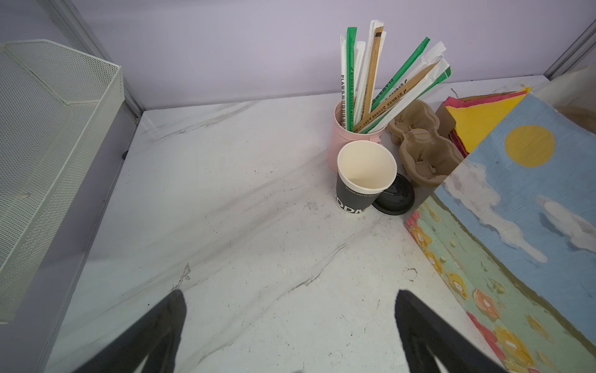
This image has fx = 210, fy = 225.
Is the black lid still farther away than 10 cm along the line the tool tip is pointing? True or false? Answer: True.
how much to nudge the hand left or right for the black lid Answer: Roughly 19.3 cm right.
